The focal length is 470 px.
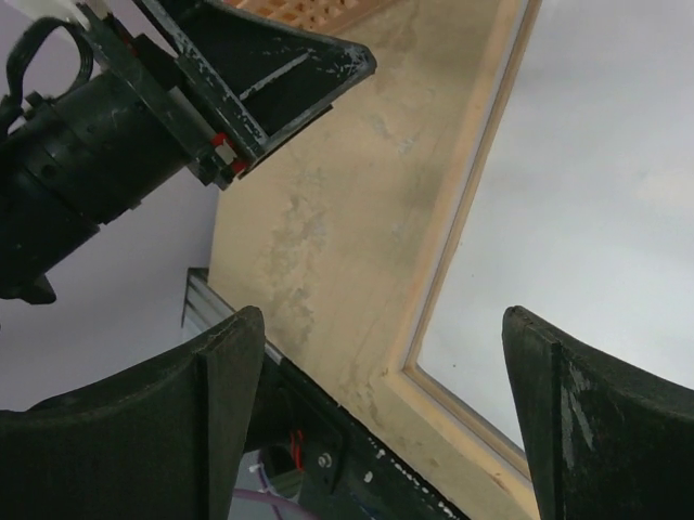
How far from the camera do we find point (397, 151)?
0.388 metres

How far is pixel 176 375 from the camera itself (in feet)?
0.303

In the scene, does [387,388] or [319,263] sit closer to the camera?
[387,388]

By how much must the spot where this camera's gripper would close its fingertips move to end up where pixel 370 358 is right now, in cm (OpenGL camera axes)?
(1.0, -7.0, -27.0)

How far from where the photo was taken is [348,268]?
0.440 meters

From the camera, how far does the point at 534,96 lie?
0.959 feet

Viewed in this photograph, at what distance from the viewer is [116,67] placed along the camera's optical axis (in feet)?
0.697

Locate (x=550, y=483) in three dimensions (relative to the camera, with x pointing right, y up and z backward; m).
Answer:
(0.046, -0.051, -0.103)

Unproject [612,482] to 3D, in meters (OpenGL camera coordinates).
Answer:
(0.044, -0.037, -0.074)

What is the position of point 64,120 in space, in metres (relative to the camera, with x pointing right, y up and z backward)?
(-0.123, 0.061, -0.218)

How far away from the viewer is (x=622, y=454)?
0.231 ft

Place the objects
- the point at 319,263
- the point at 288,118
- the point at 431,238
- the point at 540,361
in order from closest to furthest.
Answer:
the point at 540,361
the point at 288,118
the point at 431,238
the point at 319,263

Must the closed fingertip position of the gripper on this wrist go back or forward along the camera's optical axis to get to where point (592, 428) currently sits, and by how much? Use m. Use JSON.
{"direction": "back", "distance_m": 0.068}

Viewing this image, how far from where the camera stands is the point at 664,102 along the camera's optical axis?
0.234 metres

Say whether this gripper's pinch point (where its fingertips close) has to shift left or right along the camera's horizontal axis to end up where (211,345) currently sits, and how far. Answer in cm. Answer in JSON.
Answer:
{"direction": "left", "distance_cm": 4.2}

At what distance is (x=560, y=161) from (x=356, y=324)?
0.230 meters

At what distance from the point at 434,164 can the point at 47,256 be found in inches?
9.94

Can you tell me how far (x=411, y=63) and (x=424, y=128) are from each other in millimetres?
56

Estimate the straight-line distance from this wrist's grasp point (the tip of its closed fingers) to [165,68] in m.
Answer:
0.160

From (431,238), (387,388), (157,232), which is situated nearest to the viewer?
(431,238)

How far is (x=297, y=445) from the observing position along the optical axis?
48.7 centimetres

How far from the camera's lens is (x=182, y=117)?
22.0cm

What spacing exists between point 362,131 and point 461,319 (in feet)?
0.629

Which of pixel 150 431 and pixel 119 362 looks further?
pixel 119 362

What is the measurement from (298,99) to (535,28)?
17.3 cm

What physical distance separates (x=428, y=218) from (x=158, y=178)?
19.8 cm
